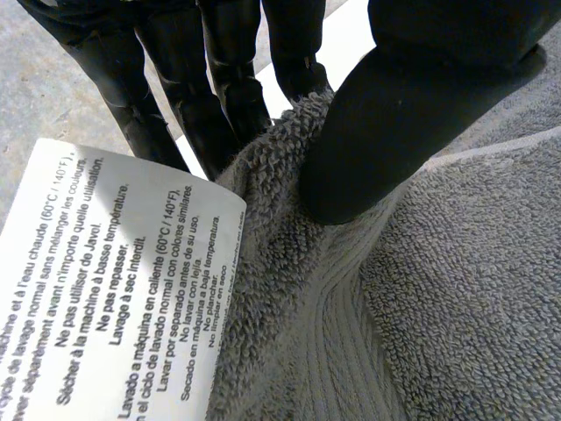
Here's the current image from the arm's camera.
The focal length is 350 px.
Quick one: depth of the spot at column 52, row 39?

Around 20.7 in

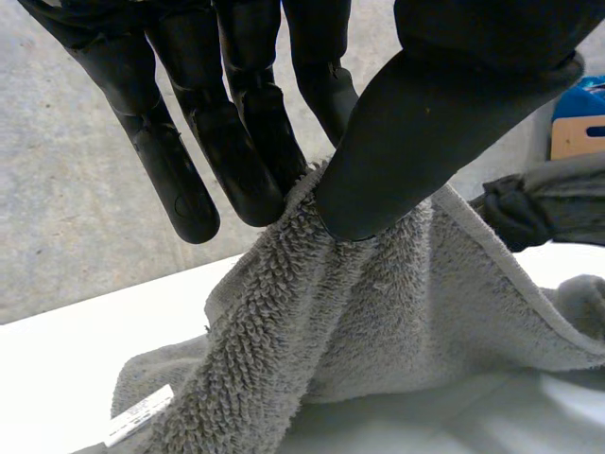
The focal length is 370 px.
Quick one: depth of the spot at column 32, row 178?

Around 22.6 in

